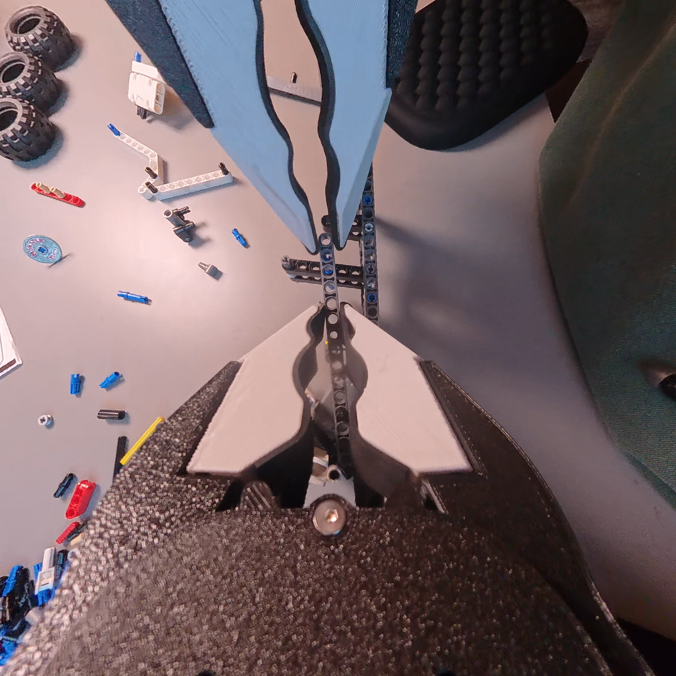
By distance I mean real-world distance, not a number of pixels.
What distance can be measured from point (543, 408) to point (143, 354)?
29.4 centimetres

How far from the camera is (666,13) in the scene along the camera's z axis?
141mm

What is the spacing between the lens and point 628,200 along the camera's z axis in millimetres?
145

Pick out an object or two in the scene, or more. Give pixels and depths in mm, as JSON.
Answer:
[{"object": "black chair seat", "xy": [475, 66], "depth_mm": 231}, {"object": "black cross beam", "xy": [307, 271], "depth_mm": 163}]

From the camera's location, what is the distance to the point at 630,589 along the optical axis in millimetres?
164

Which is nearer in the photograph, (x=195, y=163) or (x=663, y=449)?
(x=663, y=449)

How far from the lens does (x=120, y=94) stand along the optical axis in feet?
0.933

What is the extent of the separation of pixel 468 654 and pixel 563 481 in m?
0.195

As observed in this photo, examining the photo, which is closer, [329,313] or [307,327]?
[307,327]

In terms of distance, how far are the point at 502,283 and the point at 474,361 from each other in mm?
63

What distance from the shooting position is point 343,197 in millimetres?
120

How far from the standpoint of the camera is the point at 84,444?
210 mm

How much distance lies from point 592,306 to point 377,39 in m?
0.180

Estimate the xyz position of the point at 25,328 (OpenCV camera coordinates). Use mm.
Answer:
(-260, -8, 236)

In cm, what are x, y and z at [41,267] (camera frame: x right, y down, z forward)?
(-25.9, -6.2, 24.8)

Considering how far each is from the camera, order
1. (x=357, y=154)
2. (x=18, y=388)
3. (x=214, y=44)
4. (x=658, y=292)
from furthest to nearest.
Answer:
(x=18, y=388) > (x=658, y=292) > (x=357, y=154) > (x=214, y=44)

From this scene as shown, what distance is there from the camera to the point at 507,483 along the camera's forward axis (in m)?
0.062

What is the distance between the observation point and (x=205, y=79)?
87 millimetres
